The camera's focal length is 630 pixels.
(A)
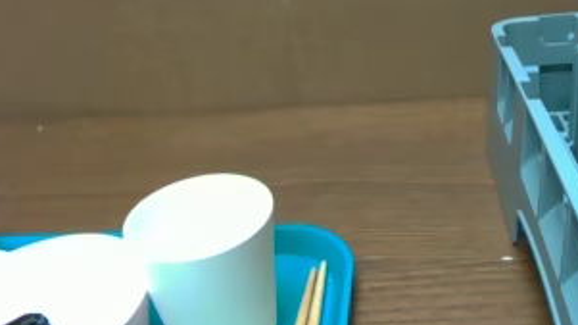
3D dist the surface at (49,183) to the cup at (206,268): 34.5 centimeters
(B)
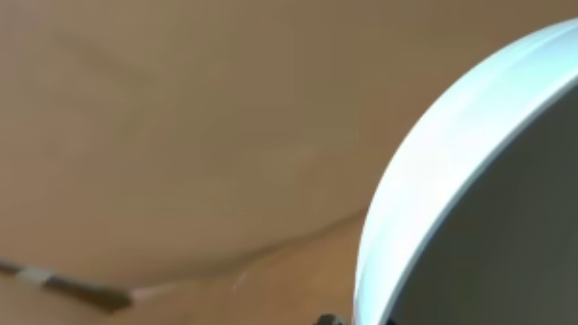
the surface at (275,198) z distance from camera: 63.0 centimeters
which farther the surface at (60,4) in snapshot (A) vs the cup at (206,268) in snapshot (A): the surface at (60,4) in snapshot (A)
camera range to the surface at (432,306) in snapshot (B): 12.9 centimeters
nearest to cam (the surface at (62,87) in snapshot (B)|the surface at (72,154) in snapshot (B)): the surface at (62,87) in snapshot (B)
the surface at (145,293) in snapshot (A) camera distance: 32.6 centimeters
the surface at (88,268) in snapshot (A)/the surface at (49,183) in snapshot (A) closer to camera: the surface at (88,268) in snapshot (A)
